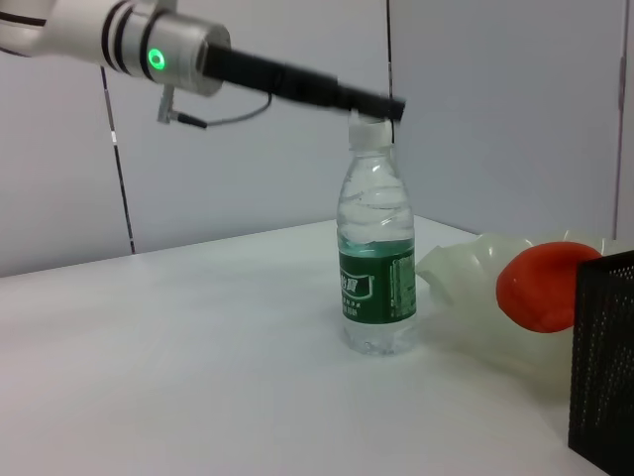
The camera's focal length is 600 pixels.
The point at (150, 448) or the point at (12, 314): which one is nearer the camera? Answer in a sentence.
The point at (150, 448) is closer to the camera.
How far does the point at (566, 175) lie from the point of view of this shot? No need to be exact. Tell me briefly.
Roughly 0.63 m from the viewpoint.
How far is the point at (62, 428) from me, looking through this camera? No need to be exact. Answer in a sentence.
I'd say 0.40 m.
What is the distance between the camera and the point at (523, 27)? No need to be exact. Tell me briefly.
Approximately 0.64 m.
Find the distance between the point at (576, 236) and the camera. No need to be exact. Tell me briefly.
Roughly 0.55 m from the viewpoint.
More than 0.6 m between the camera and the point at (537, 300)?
no
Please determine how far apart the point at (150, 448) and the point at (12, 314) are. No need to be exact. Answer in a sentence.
The distance is about 0.33 m.
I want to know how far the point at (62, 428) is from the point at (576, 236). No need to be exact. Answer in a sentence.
It comes to 0.45 m.
